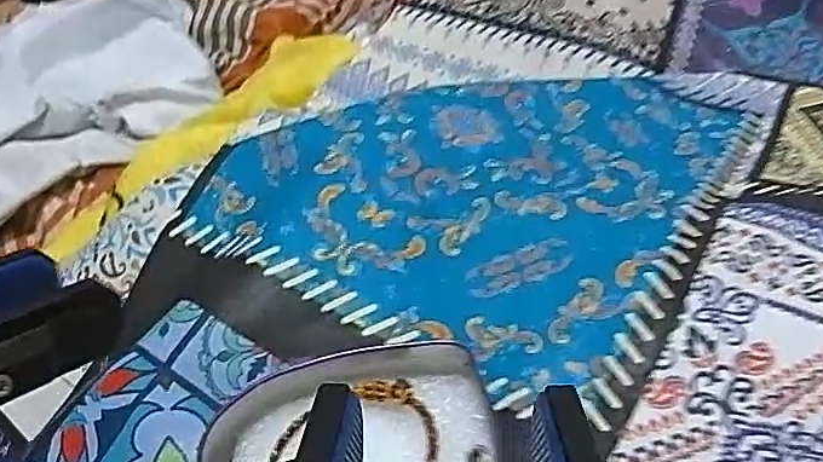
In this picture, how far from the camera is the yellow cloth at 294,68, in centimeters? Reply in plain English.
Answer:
58.3 cm.
